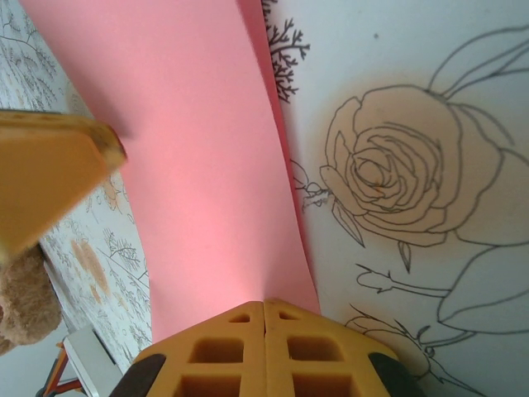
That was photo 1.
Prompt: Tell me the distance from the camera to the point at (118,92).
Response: 0.107 metres

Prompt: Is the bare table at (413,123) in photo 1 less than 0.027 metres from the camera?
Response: no

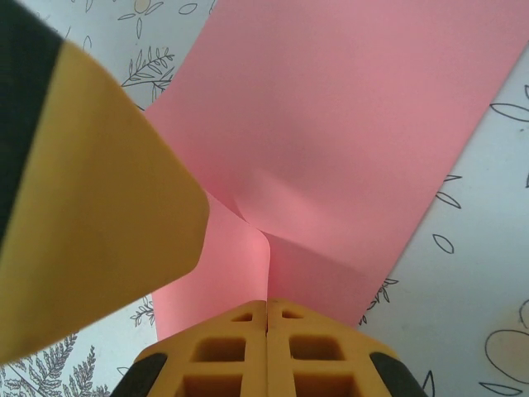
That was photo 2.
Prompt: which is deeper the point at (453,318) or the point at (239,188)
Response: the point at (239,188)

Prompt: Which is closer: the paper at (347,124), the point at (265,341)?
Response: the point at (265,341)

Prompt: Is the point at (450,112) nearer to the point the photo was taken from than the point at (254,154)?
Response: yes

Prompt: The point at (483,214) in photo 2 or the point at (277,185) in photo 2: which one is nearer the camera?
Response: the point at (483,214) in photo 2

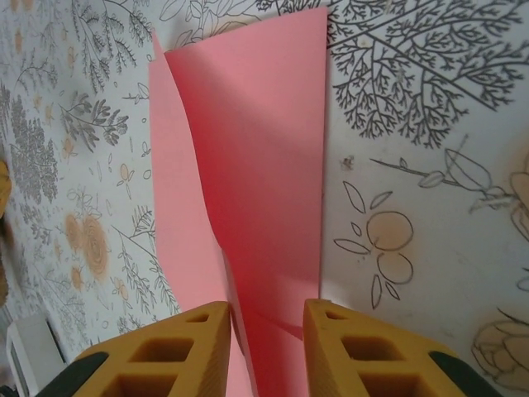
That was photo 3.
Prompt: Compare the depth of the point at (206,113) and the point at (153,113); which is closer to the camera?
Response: the point at (206,113)

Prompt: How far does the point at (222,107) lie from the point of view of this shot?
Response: 0.124 metres

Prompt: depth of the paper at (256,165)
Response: 0.116 metres

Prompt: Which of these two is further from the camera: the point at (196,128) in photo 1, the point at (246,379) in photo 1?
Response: the point at (196,128) in photo 1

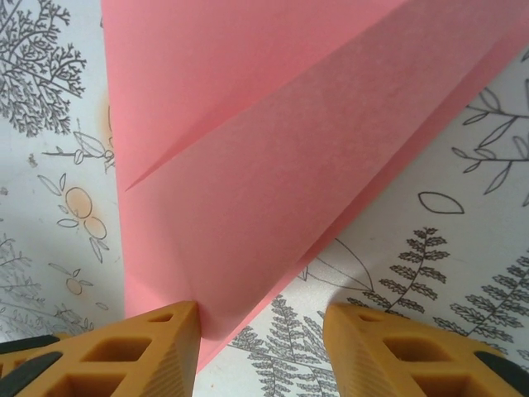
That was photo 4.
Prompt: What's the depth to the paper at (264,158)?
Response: 0.075 metres

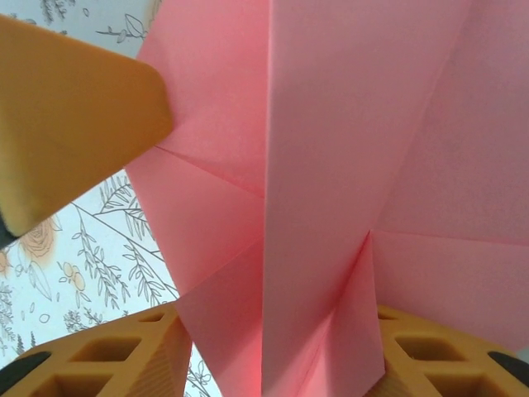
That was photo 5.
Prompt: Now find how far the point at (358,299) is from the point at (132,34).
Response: 0.123 metres

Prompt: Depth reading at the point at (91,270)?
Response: 0.158 metres

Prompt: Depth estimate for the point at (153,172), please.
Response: 0.083 metres

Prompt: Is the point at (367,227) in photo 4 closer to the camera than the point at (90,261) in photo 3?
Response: yes

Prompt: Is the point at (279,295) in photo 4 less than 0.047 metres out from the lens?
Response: no

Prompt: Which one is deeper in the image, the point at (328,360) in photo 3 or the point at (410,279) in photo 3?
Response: the point at (410,279) in photo 3

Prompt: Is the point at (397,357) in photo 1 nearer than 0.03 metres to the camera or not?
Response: no

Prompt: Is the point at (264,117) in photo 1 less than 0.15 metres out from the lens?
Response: yes

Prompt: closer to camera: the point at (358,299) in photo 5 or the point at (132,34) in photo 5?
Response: the point at (358,299) in photo 5

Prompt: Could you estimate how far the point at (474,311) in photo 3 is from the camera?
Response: 0.077 metres

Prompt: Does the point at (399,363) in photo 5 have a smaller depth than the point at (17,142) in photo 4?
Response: yes

